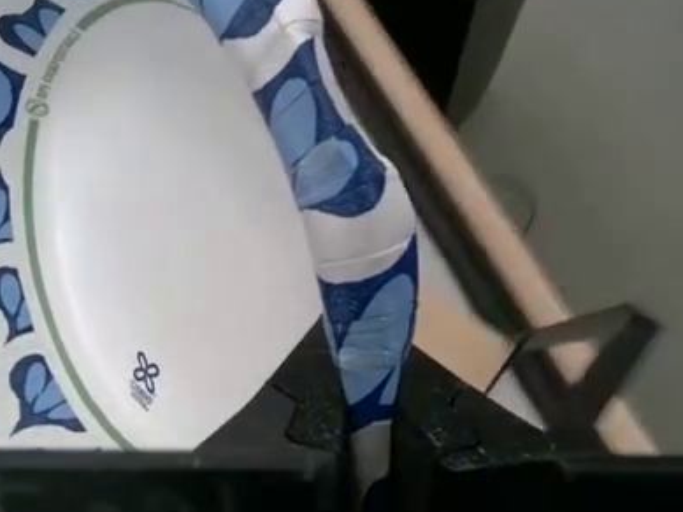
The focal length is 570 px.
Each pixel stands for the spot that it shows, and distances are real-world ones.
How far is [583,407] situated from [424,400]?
28.9 cm

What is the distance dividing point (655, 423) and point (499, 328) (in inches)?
42.00

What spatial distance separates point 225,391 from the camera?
0.143 meters

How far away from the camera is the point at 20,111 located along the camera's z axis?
0.518 feet

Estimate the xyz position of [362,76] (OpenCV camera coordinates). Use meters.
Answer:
(0.013, -0.120, 0.379)

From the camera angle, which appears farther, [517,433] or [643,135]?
[643,135]

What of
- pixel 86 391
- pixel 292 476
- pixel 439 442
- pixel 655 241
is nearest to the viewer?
pixel 292 476

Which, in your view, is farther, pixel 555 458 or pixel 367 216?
pixel 367 216

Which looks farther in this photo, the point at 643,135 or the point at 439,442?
the point at 643,135

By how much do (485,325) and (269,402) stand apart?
0.291 m

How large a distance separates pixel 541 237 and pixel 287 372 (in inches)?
51.55

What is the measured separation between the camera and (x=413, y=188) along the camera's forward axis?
1.188ft

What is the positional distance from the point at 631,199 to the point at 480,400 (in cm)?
140.4

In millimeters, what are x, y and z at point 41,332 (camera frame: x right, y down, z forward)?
(-91, 23, 166)

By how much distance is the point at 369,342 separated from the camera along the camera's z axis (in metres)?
0.071

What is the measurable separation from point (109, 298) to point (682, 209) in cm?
141.6

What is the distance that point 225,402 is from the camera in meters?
0.143

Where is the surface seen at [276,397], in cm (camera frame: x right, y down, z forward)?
(-0.8, 1.8, 7.1)

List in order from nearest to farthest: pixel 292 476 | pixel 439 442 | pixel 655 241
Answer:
1. pixel 292 476
2. pixel 439 442
3. pixel 655 241

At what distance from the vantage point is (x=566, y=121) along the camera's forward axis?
1.367 m

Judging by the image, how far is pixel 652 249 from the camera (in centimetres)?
129.2

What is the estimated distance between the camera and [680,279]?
1.276 metres

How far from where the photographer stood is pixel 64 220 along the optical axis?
16.5cm
